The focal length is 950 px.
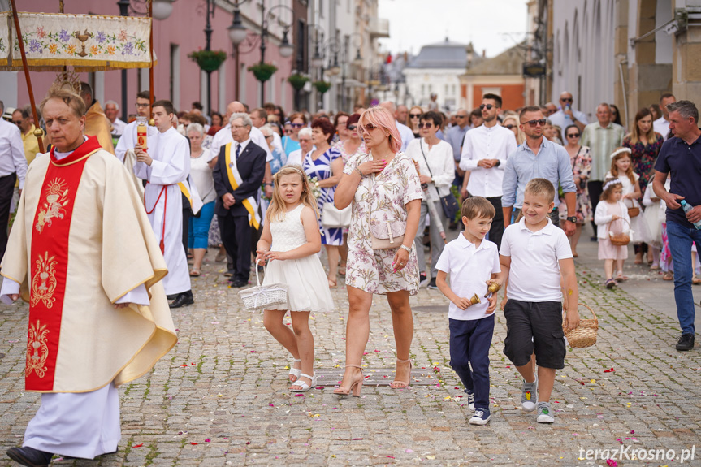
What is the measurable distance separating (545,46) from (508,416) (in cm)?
3828

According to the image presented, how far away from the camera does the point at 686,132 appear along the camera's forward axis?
7.94 meters

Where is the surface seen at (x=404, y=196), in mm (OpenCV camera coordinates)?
(359, -244, 6383)

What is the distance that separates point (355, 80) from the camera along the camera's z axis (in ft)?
200

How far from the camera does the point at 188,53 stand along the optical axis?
24781mm

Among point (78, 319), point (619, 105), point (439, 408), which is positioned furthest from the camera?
point (619, 105)

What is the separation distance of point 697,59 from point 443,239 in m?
5.28

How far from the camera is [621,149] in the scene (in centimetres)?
1233

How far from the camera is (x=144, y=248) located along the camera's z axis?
5.05m

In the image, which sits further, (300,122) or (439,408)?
(300,122)

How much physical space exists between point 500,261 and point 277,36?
3280 cm

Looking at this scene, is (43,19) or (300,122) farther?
(300,122)

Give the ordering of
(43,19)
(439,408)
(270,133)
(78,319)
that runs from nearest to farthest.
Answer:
(78,319)
(439,408)
(43,19)
(270,133)

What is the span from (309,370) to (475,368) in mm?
1370

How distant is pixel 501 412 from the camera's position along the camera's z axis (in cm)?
601

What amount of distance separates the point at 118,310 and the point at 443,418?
6.96ft

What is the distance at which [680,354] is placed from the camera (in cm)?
764

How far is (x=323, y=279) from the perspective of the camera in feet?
22.0

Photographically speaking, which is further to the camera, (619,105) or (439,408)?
(619,105)

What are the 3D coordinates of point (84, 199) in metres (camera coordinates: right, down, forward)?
(-1.39, -0.18, 4.99)

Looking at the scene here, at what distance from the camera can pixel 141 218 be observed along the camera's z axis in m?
5.12

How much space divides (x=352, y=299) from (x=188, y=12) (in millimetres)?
19910

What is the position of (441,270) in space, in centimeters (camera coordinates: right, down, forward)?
(56, 23, 588)
